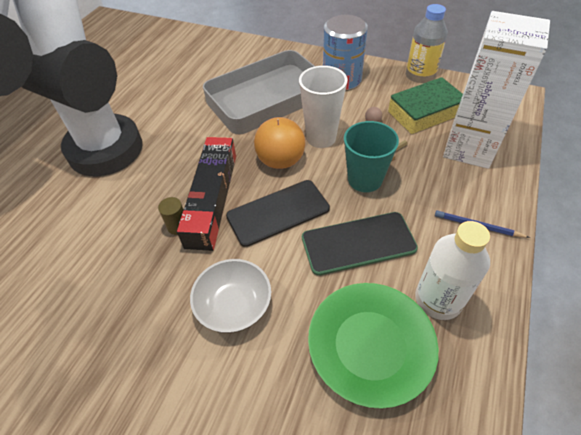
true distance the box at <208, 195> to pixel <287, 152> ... 13 centimetres
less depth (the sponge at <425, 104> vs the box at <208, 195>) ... the box
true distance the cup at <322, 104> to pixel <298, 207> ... 15 centimetres
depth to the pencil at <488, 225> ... 58 centimetres
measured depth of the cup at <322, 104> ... 61 centimetres
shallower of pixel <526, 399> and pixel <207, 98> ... pixel <207, 98>
